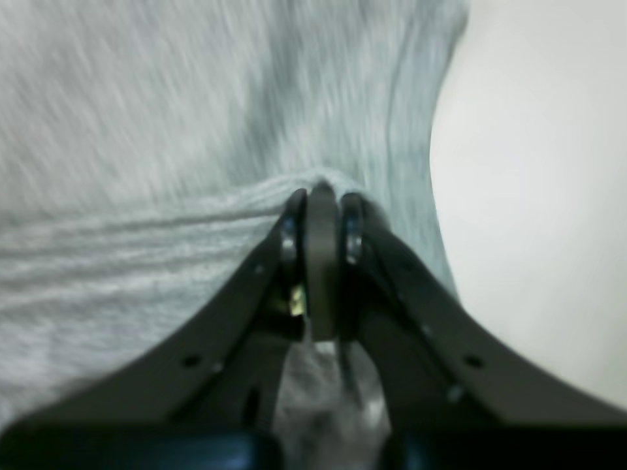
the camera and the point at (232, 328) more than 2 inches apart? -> yes
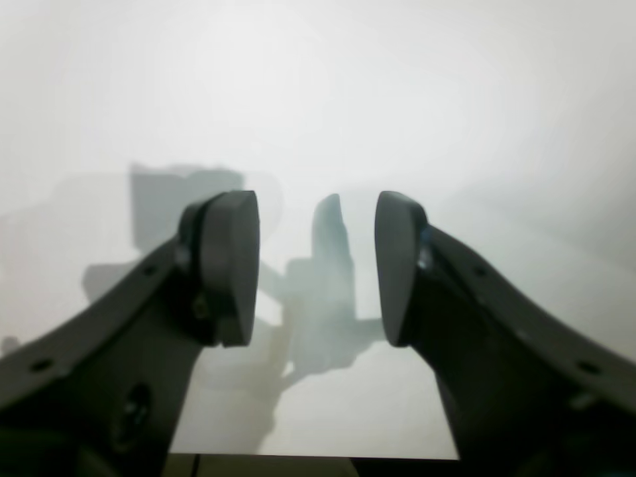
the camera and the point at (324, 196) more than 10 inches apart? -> no
